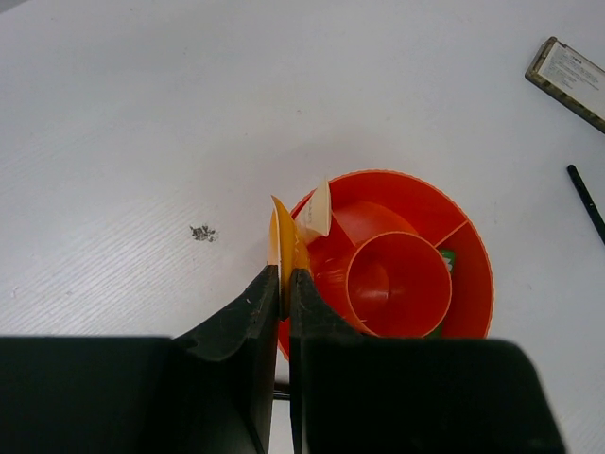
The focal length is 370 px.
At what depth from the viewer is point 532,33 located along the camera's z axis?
0.386 metres

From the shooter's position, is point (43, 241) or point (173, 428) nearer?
point (173, 428)

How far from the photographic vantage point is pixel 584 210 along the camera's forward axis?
362mm

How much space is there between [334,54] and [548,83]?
0.721ft

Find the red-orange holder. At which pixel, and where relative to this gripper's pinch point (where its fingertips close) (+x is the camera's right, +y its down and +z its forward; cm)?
[477,284], offset (12.6, 1.8, 9.8)

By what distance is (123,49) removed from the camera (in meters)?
0.324

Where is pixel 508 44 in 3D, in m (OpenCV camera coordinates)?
(0.218, -0.195, 0.380)

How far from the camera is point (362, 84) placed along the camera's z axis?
1.149 feet

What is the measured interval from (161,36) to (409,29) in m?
0.240

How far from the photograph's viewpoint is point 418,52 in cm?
36.4

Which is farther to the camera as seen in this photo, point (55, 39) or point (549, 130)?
point (549, 130)

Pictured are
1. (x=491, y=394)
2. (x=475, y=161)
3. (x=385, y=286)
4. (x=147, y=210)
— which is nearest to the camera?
(x=491, y=394)

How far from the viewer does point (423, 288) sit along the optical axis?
0.746 feet

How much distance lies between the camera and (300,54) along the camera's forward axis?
0.346 meters

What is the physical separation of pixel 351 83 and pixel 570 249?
0.869 feet

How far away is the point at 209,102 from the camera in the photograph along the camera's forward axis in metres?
0.327

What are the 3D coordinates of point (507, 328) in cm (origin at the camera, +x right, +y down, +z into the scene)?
(18.9, 8.7, 33.2)

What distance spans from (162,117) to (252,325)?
282mm

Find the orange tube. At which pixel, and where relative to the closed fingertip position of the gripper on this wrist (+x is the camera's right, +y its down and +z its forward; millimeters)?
(281, 241), offset (-2, -13, 3)
